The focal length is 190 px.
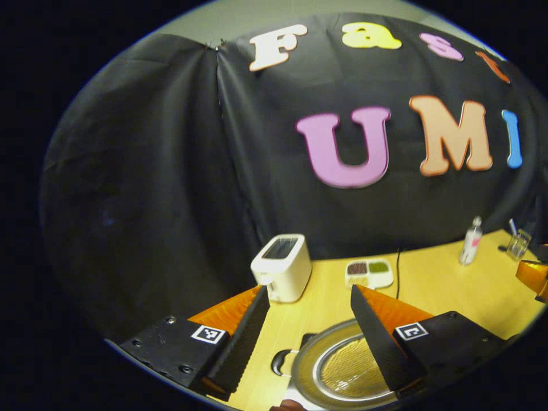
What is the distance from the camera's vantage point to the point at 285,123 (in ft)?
1.955

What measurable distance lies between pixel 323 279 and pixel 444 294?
0.418m

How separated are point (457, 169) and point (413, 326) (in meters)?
0.677

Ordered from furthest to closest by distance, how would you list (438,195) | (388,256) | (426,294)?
(388,256)
(438,195)
(426,294)

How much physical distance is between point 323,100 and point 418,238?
26.77 inches

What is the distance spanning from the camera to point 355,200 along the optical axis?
58.8 cm

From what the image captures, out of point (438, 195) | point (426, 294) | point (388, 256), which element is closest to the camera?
point (426, 294)

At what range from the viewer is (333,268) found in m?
0.622

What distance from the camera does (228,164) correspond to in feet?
2.343

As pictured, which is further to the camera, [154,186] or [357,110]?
[357,110]

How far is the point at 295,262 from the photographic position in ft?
1.619

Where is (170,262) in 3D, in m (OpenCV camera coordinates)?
(-0.276, 0.162, 0.403)

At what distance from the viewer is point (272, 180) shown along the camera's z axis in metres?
0.699

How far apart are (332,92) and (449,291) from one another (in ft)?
2.709

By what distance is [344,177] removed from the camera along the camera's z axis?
57.7 centimetres

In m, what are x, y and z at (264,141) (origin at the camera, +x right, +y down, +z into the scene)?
(-0.043, -0.271, 0.654)

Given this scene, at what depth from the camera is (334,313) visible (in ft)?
1.323

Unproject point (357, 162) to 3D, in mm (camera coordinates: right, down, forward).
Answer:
(270, -162, 540)

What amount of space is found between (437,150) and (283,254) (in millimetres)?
632

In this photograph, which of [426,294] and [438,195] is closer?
[426,294]

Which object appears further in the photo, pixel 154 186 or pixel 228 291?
pixel 228 291

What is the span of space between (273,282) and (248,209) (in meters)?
0.394

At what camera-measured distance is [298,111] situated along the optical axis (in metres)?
0.559
